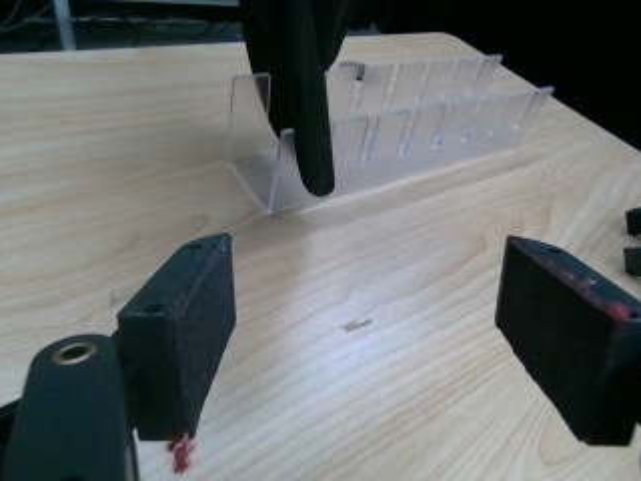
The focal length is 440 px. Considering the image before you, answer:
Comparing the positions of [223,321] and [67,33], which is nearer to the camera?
[223,321]

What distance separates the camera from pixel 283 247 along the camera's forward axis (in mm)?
280

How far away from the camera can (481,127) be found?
14.92 inches

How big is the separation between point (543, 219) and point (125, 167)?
0.33 metres

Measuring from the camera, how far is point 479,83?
442 mm

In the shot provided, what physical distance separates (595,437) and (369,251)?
8.91 inches

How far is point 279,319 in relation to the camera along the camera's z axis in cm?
24.3

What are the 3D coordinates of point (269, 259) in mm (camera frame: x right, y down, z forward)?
(-32, 12, 271)

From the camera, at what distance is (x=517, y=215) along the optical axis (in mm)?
362

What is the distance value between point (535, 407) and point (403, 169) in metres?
0.20

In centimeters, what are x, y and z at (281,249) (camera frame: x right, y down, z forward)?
(-2.5, 0.6, 27.9)

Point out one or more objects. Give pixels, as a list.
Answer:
- clear plastic slotted rack (401, 125)

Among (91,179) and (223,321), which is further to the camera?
(91,179)

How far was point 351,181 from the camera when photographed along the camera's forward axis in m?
0.33

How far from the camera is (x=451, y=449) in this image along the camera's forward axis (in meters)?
0.21

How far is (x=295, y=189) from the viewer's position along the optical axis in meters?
0.29

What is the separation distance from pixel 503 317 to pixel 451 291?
19.3 centimetres
